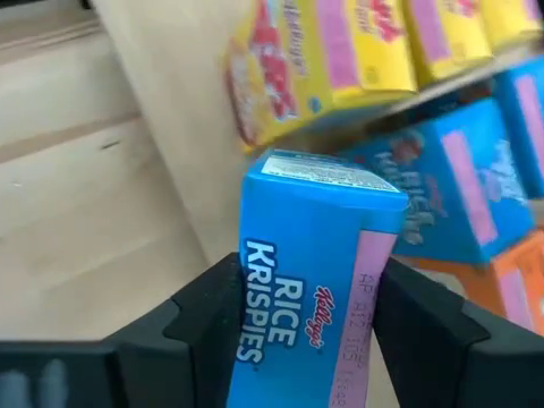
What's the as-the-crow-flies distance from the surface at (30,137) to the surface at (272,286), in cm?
23.2cm

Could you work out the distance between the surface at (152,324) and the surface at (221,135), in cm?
20.1cm

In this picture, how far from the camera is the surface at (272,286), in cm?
9.4cm

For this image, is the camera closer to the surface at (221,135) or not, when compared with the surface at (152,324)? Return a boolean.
false

